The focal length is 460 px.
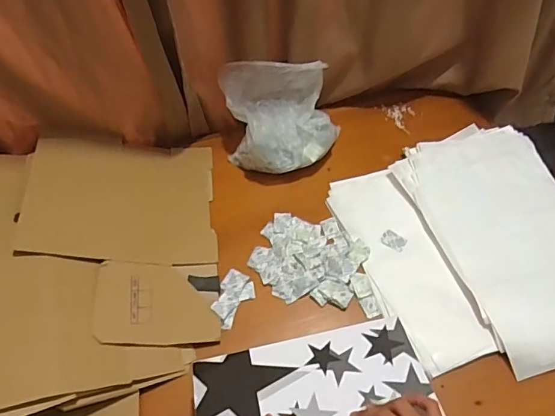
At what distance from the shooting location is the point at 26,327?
2.137 ft

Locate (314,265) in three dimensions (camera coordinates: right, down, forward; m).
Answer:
(0.062, 0.095, 0.769)

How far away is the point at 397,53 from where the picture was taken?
0.90 meters

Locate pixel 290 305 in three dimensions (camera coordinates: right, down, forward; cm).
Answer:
(2.1, 15.8, 74.9)

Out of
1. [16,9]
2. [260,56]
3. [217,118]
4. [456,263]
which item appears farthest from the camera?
[217,118]

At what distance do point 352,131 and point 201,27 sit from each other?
14.51 inches

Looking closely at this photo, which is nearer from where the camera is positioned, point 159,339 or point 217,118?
point 159,339

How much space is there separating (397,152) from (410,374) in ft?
1.57

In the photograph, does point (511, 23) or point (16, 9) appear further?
point (511, 23)

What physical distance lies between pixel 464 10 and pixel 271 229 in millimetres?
526

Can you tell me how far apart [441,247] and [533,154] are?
0.29 meters

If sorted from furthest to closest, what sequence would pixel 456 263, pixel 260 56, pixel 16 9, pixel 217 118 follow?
pixel 217 118 > pixel 260 56 > pixel 456 263 > pixel 16 9

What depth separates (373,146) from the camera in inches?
37.04

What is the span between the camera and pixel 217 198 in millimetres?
874

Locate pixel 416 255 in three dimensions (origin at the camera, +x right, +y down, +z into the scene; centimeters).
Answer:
(23.5, 8.0, 78.4)

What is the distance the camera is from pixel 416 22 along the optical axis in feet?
2.76

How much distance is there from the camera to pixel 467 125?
92.4 centimetres

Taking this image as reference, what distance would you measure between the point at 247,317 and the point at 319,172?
1.055 feet

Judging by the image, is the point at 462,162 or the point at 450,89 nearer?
the point at 462,162

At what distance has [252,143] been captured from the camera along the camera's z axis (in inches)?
32.65

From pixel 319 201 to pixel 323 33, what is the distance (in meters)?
0.30

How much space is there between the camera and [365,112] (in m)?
1.00

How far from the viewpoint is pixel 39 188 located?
2.523ft
